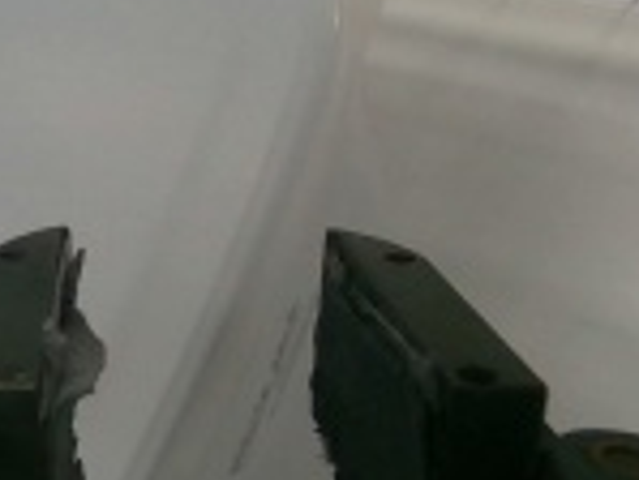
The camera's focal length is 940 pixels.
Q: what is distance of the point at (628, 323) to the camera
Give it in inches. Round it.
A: Roughly 7 in.
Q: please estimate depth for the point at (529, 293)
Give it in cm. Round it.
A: Roughly 19 cm.
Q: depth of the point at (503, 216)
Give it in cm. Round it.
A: Roughly 20 cm.
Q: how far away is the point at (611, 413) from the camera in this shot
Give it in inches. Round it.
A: Roughly 7 in.
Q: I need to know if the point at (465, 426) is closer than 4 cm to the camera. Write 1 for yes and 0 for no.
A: 0
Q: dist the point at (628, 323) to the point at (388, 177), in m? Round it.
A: Roughly 0.06 m.
